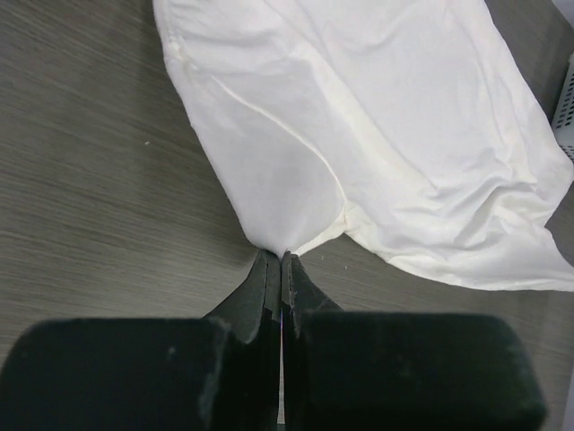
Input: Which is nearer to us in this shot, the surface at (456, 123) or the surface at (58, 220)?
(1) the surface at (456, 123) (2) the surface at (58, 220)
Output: (2) the surface at (58, 220)
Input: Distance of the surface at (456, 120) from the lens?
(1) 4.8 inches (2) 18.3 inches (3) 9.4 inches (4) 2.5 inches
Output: (2) 18.3 inches
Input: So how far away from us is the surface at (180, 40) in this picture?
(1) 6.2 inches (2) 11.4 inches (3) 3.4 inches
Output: (2) 11.4 inches
